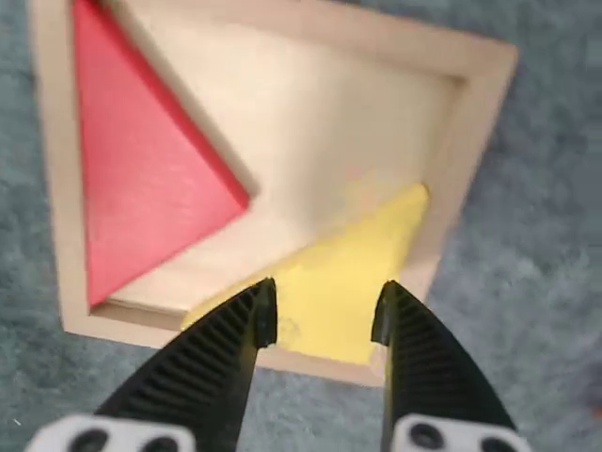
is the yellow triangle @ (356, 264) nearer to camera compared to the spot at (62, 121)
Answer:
no
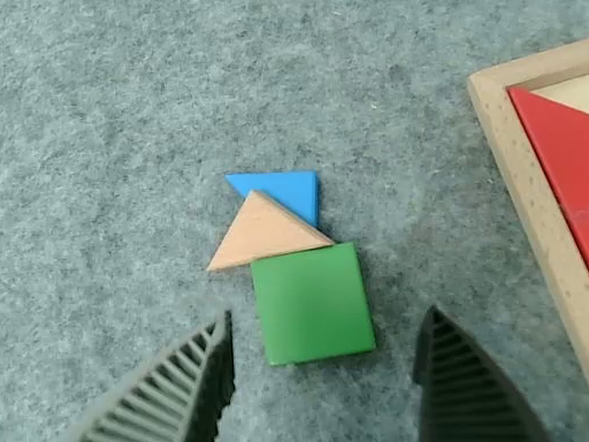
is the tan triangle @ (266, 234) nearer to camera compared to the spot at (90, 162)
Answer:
yes
